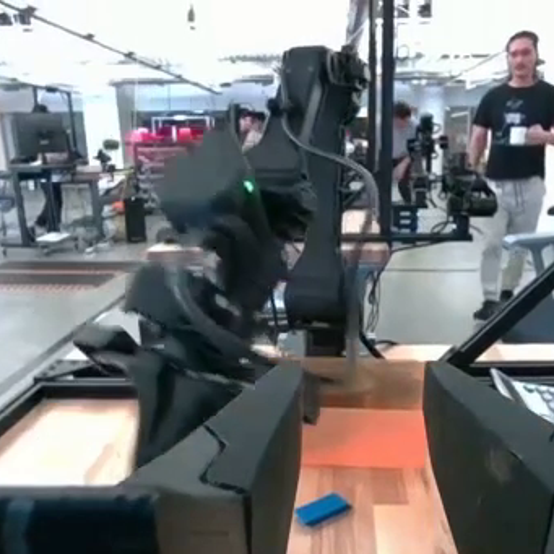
What is the lateral distance, with direction, from the gripper tips to the blue eraser near (328, 506)?
left: 0.6 cm
Checking: how far is the blue eraser near (328, 506) from my camera right now?
46.6 cm
